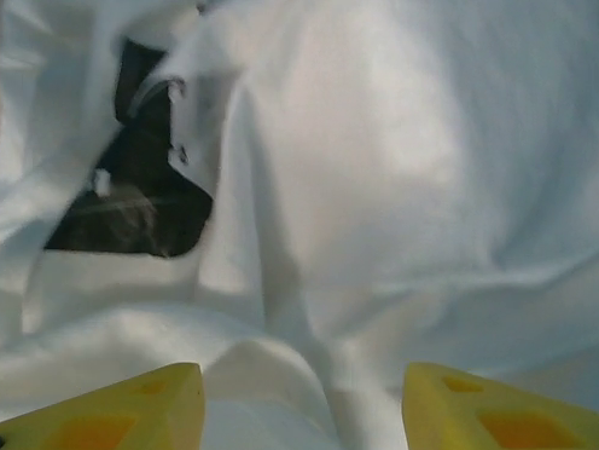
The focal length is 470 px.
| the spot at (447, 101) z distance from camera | 13.7 cm. |
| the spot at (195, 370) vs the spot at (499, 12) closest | The spot at (195, 370). |
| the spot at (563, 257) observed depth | 14.1 cm. |
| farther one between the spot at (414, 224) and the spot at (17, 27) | The spot at (17, 27). |
